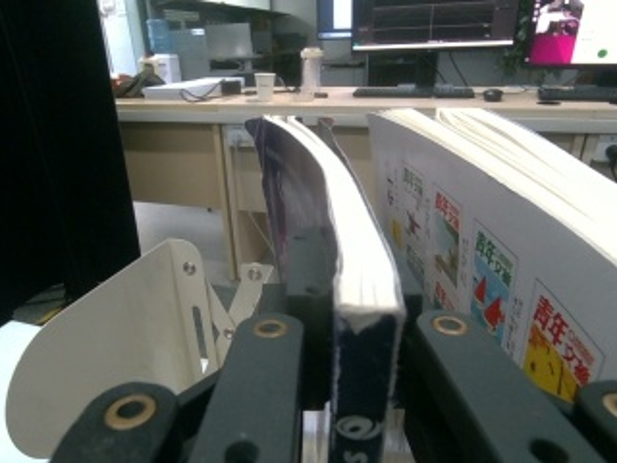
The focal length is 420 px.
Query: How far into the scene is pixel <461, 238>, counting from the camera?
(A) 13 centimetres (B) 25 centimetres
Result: A
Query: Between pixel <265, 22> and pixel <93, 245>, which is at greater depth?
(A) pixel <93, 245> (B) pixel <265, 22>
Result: B
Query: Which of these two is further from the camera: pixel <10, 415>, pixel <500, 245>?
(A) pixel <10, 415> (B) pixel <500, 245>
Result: A
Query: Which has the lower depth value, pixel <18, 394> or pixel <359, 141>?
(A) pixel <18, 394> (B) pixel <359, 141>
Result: A
